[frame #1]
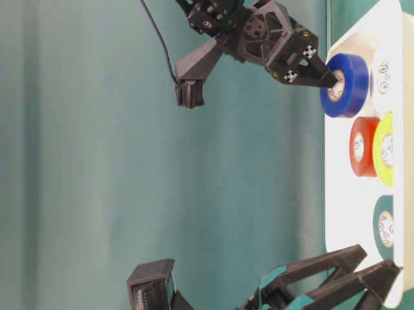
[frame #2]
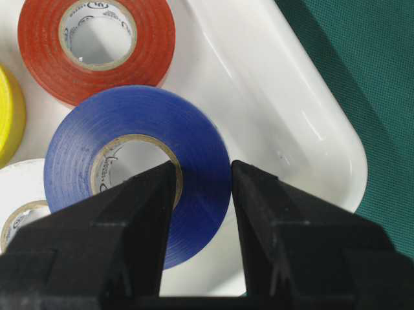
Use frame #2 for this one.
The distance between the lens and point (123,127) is 14.5 cm.
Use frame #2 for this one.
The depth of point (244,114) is 22.8 cm.
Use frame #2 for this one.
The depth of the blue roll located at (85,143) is 14.4 cm.
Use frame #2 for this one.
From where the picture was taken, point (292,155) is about 22.8 cm away.
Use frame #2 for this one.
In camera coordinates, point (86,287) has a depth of 7.9 cm.
